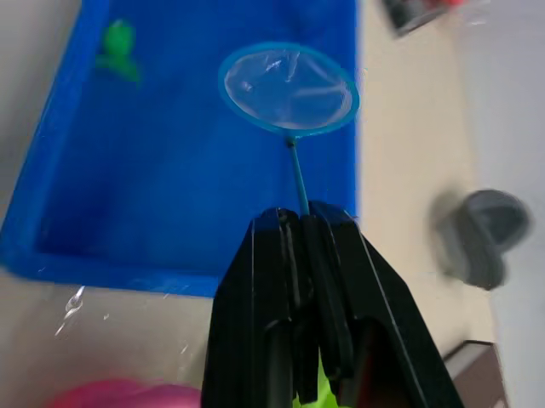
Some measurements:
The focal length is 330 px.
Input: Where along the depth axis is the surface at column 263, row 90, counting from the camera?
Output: 7.3 in
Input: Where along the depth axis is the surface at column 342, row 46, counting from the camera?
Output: 10.7 in
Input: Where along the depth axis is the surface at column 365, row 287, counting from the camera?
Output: 2.4 in
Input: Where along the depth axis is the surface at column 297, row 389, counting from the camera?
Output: 2.5 in
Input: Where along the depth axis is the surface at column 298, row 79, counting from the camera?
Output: 7.5 in
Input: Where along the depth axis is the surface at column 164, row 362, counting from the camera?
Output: 7.6 in
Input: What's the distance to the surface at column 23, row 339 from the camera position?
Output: 6.2 in
